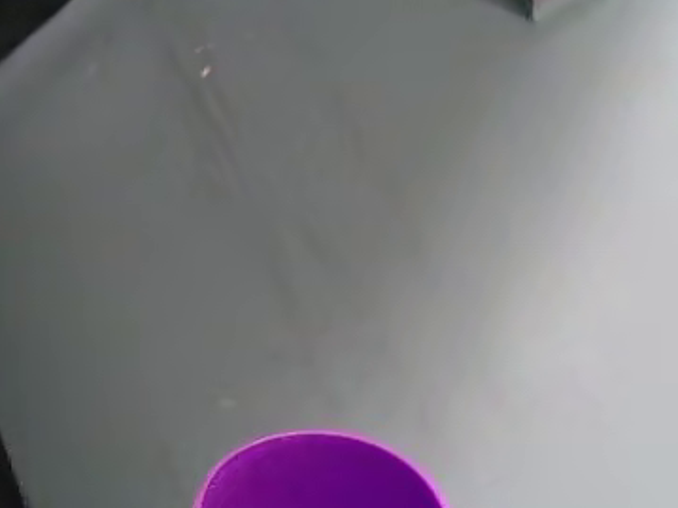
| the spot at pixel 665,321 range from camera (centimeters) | 65.9 |
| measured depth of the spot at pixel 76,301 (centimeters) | 79.6 |
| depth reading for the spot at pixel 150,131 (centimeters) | 80.5 |
